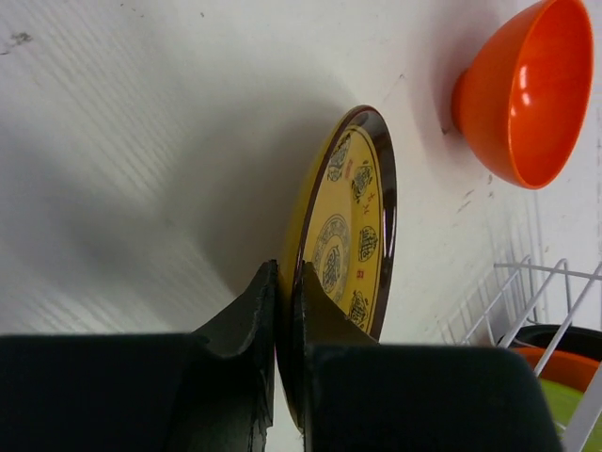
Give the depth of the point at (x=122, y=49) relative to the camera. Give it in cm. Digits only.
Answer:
13.4
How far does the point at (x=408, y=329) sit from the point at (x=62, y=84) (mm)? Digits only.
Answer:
262
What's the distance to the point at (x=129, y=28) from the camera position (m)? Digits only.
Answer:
0.134
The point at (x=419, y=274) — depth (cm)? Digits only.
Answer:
27.8
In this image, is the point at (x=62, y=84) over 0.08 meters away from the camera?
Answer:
yes
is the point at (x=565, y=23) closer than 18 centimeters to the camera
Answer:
no
